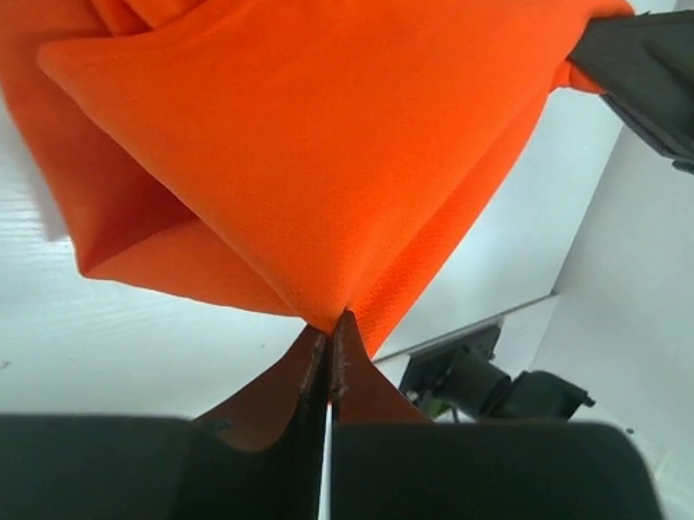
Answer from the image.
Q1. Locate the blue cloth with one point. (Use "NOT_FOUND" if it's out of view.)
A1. NOT_FOUND

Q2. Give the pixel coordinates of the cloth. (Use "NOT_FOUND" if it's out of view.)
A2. (312, 140)

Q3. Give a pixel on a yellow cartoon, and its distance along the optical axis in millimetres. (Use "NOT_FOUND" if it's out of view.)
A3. NOT_FOUND

